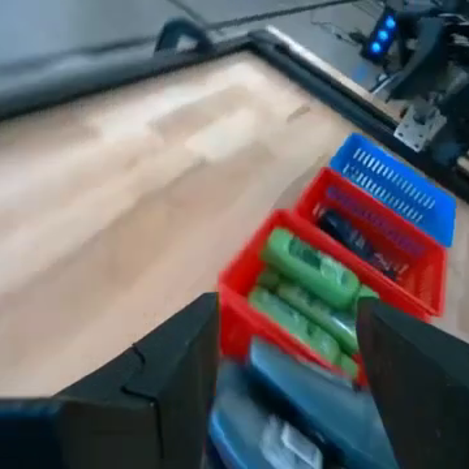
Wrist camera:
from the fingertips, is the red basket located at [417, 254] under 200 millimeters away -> no
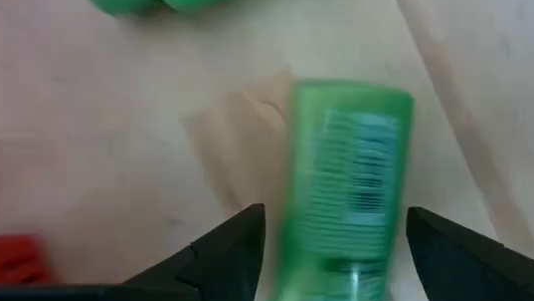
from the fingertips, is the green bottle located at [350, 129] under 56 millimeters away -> yes
